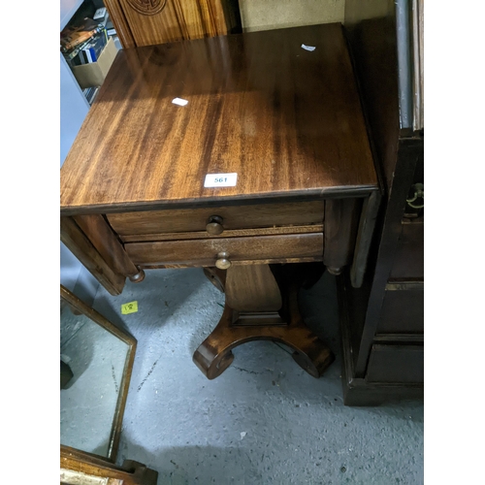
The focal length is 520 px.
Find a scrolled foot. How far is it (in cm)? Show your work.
Position in the image: (211, 361)
Edge pixels: (192, 357), (229, 365)
Apparent span = √((229 - 192)² + (365 - 357)²) = 38 px
Physical span ≈ 9.1 cm
Distance from the camera = focal length · physical span / apparent span = 520 · 9.1 / 38 = 124.5 cm
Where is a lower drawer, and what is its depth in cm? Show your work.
Position in the image: (228, 246)
Edge pixels: (127, 252), (321, 246)
Apparent span = √((321 - 127)² + (252 - 246)²) = 194 px
Physical span ≈ 32.2 cm
Distance from the camera = focal length · physical span / apparent span = 520 · 32.2 / 194 = 86.3 cm
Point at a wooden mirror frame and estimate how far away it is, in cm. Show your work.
Position in the image: (126, 370)
Edge pixels: (66, 288), (114, 461)
Apparent span = √((114 - 66)² + (461 - 288)²) = 180 px
Physical span ≈ 42.1 cm
Distance from the camera = focal length · physical span / apparent span = 520 · 42.1 / 180 = 121.6 cm
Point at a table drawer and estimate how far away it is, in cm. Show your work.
Position in the image: (225, 212)
Edge pixels: (111, 224), (322, 210)
Apparent span = √((322 - 111)² + (224 - 210)²) = 211 px
Physical span ≈ 33.0 cm
Distance from the camera = focal length · physical span / apparent span = 520 · 33.0 / 211 = 81.3 cm
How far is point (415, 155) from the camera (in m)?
0.662
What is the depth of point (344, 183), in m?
0.729
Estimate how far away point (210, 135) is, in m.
0.818
